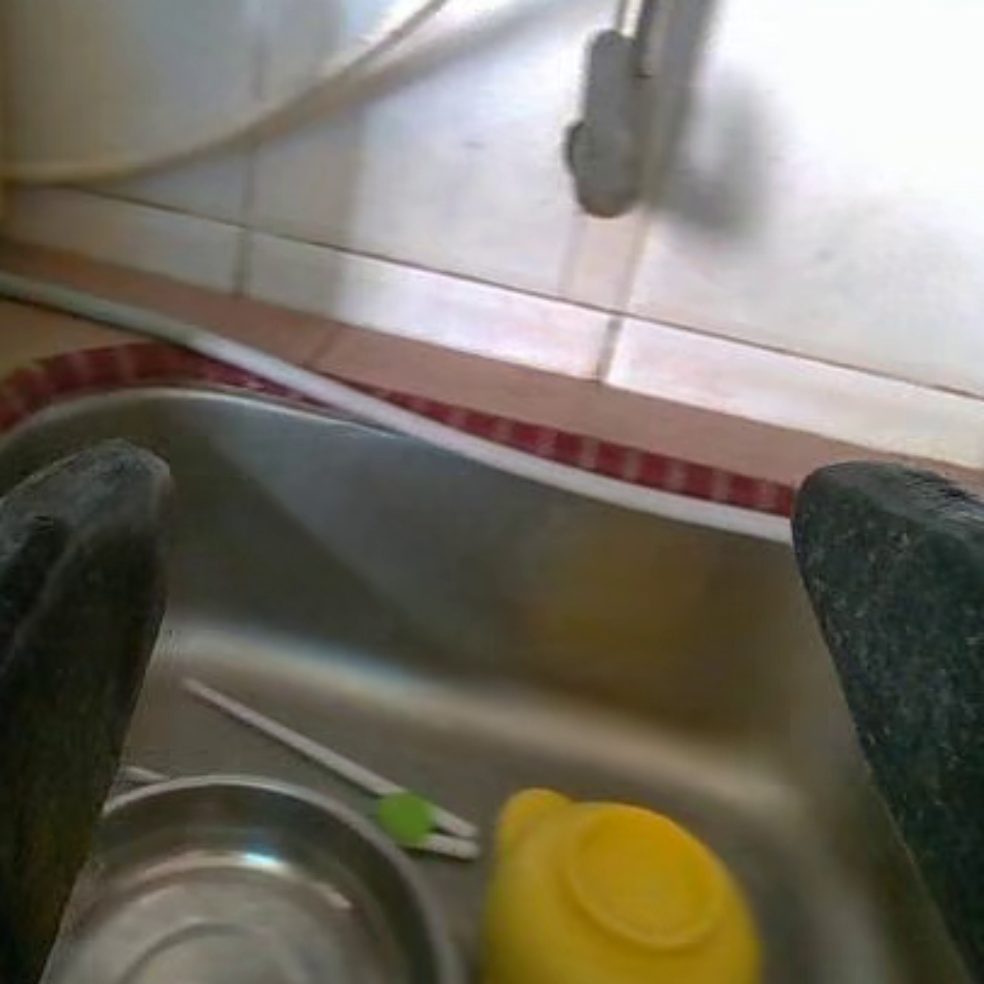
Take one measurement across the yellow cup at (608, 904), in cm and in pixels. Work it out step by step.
Actual span ~ 9.4 cm
Endpoints: (488, 904), (745, 904)
Apparent span = 745 - 488 = 257 px
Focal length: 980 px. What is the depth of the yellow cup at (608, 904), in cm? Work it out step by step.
Depth = focal length * actual span / apparent span = 980 * 9.4 / 257 = 35.8 cm
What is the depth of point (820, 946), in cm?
38.7
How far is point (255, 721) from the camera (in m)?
0.461
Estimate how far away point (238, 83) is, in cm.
46.0
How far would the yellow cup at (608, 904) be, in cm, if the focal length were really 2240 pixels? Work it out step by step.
Depth = focal length * actual span / apparent span = 2240 * 9.4 / 257 = 81.9 cm
